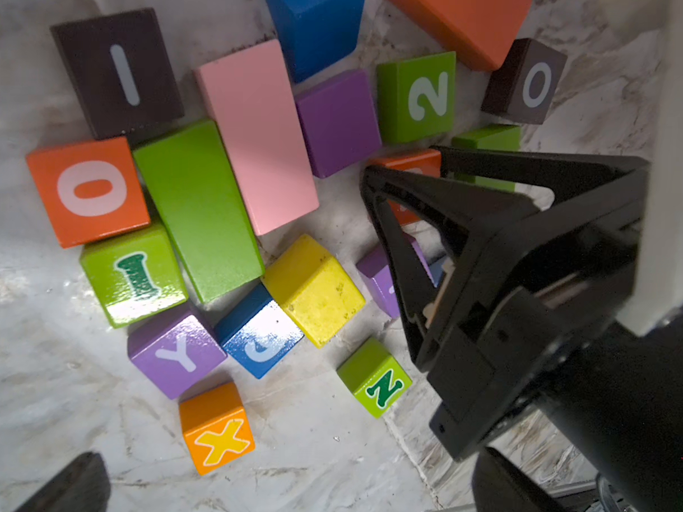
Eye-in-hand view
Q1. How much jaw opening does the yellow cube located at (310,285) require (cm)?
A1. 3.8 cm

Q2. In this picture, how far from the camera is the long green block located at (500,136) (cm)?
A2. 17.8 cm

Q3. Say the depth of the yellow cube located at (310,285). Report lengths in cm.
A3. 14.8 cm

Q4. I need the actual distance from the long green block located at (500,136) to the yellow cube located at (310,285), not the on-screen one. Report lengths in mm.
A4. 116 mm

